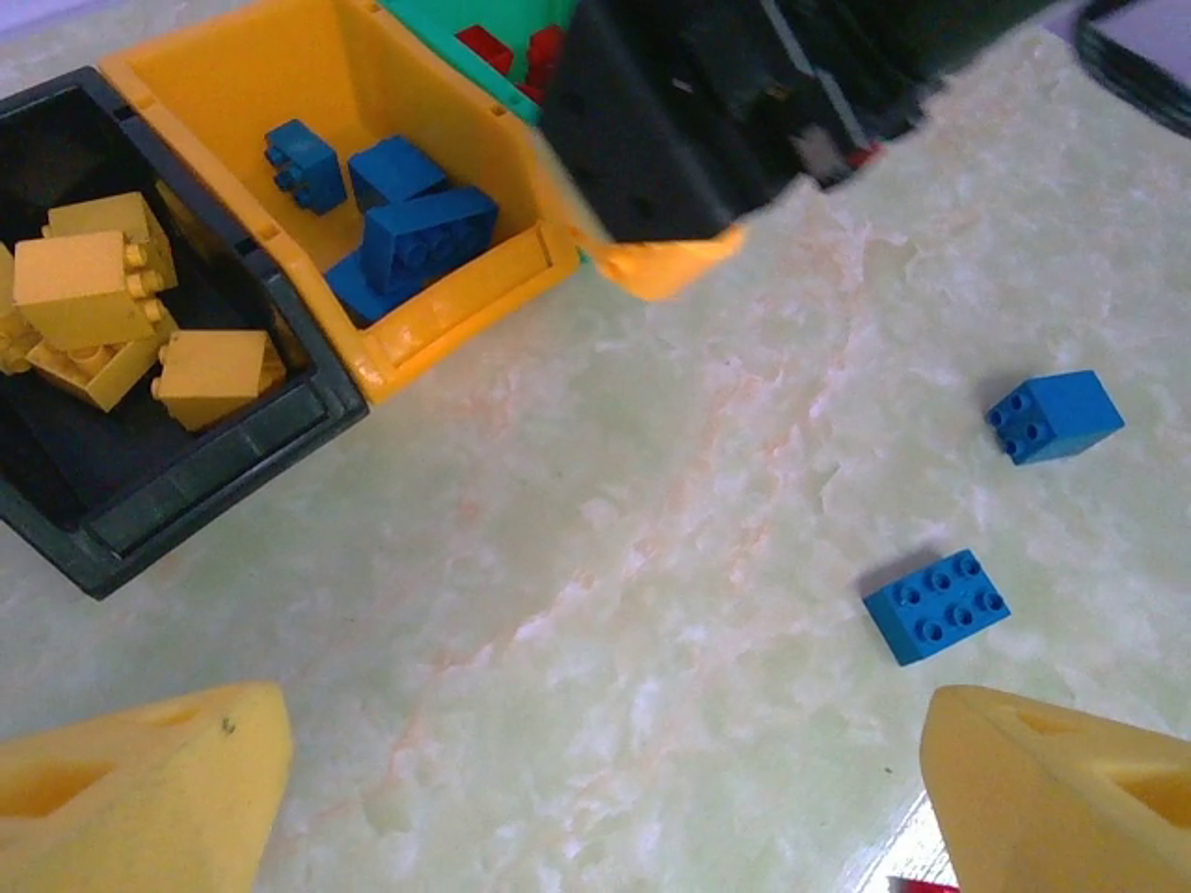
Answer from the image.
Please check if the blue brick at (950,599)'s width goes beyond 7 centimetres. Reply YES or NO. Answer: NO
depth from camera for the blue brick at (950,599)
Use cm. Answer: approximately 30.3 centimetres
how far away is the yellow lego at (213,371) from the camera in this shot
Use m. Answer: approximately 0.296 metres
